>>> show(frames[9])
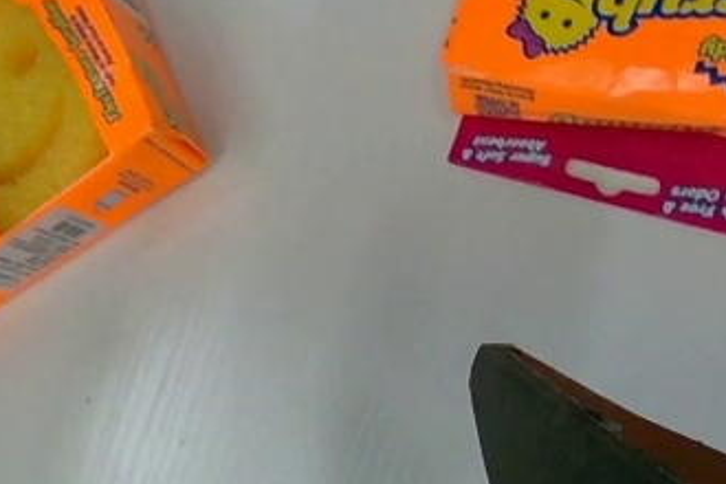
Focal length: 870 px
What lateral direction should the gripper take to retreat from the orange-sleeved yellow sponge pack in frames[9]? right
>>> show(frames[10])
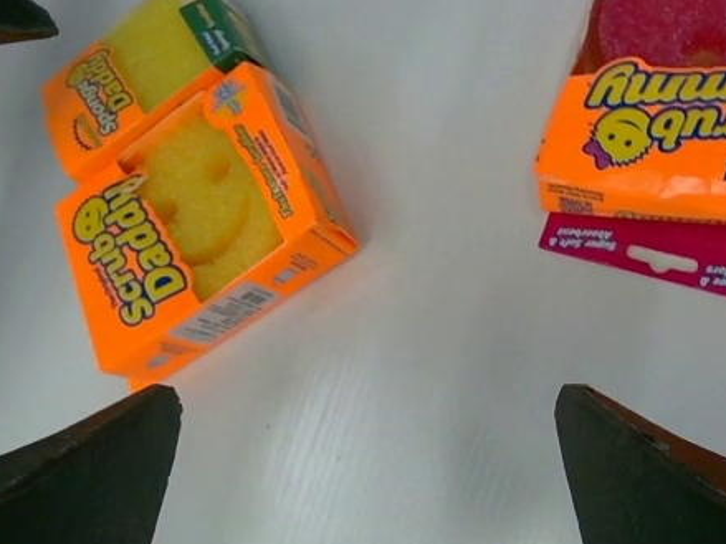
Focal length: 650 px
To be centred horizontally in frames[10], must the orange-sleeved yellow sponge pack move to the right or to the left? right
